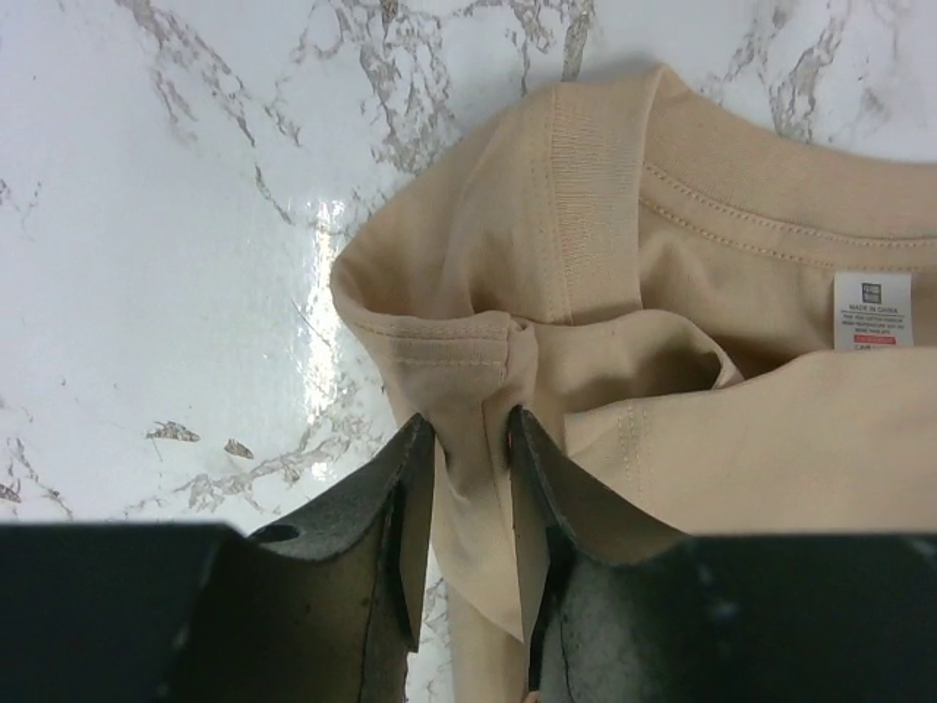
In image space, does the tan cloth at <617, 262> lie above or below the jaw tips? The tan cloth at <617, 262> appears above the jaw tips in the frame.
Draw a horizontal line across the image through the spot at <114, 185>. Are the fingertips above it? No.
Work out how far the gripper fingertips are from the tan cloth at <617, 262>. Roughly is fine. Distance is 0.06 m.
